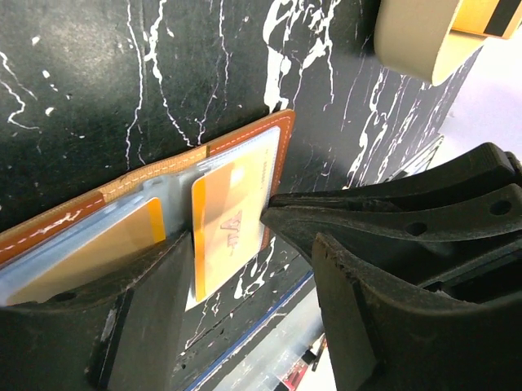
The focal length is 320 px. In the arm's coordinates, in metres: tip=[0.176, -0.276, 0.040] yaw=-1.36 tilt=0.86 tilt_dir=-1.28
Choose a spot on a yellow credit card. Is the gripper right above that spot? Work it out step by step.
Yellow credit card: pixel (231, 195)
Going straight down, the gripper lands at: (226, 220)
Offset right in the picture: about 0.004 m
Offset up in the picture: about 0.014 m
Picture right, in the arm's axes = (cos(yaw), sin(yaw)) = (cos(-1.36), sin(-1.36)) = (0.209, -0.978)
Picture up, in the arm's axes = (-sin(yaw), cos(yaw)) = (0.978, 0.209)
Move = offset right * picture right + offset up * picture up = 0.004 * (0.209, -0.978) + 0.014 * (0.978, 0.209) = (0.015, -0.001) m
New position = tip + move = (0.176, -0.276) + (0.015, -0.001) = (0.191, -0.277) m
Length of the move = sqrt(0.015^2 + (-0.001)^2) = 0.015 m
Lined up (within 0.02 m)? 0.015 < 0.02, so yes
